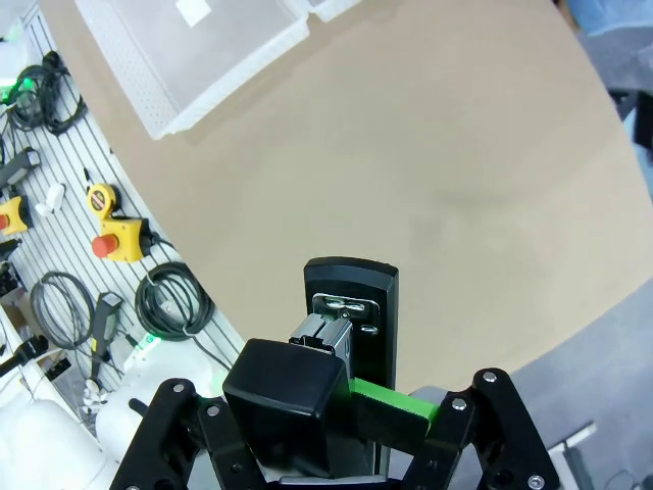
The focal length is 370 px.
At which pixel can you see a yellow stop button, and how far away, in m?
(127, 241), 0.585 m

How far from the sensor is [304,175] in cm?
42.9

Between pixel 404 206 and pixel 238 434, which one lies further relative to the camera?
pixel 404 206

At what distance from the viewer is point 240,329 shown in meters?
0.502

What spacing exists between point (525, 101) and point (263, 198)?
337mm

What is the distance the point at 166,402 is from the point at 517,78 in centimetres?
44.6

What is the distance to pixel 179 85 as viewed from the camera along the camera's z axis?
16.41 inches

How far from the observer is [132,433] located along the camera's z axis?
0.458 metres

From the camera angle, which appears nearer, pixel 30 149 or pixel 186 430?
pixel 186 430

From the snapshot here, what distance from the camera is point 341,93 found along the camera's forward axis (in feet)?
1.299

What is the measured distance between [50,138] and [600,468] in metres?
2.830

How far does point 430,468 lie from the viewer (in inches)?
3.16

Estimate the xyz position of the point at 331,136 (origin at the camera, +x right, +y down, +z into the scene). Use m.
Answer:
(0.004, -0.132, 0.412)

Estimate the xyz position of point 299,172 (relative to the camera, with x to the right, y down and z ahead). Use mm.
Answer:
(-33, -93, 429)

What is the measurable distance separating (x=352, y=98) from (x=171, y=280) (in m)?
0.451

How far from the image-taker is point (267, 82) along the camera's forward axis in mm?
404

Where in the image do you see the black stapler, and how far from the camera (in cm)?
(353, 301), 13.0 cm

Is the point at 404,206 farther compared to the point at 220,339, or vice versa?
the point at 220,339

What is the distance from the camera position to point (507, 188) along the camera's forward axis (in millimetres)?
396
